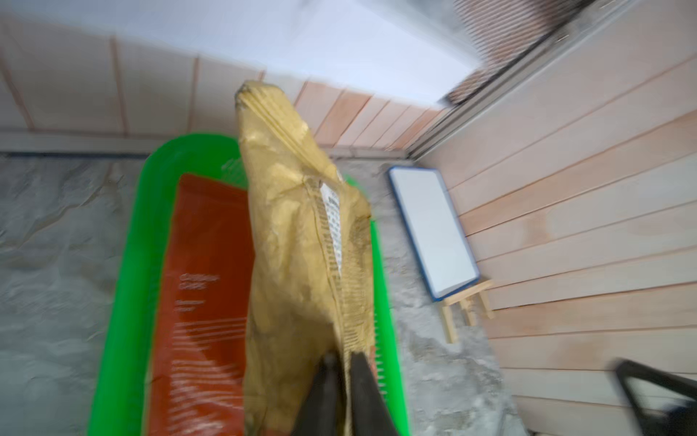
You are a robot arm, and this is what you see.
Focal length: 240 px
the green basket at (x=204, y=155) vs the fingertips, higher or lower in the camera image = higher
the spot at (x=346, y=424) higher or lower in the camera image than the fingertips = lower
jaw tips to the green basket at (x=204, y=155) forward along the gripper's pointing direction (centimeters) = 17.6
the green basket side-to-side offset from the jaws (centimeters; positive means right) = -13.4
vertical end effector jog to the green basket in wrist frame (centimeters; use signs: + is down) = -3.5
